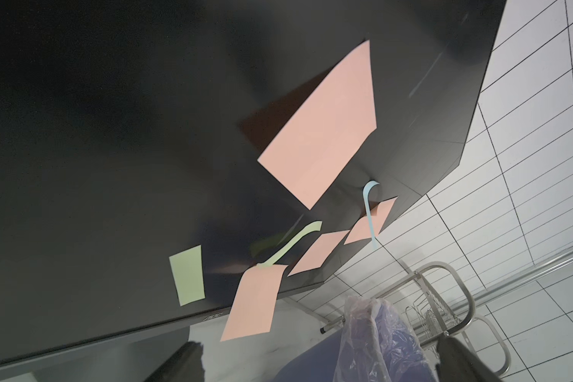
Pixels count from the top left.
**Question:** Identify the one nearer the gripper fingertips: the narrow yellow sticky note located at (185, 262) or the curled pale-green sticky note located at (315, 225).
**Answer:** the narrow yellow sticky note

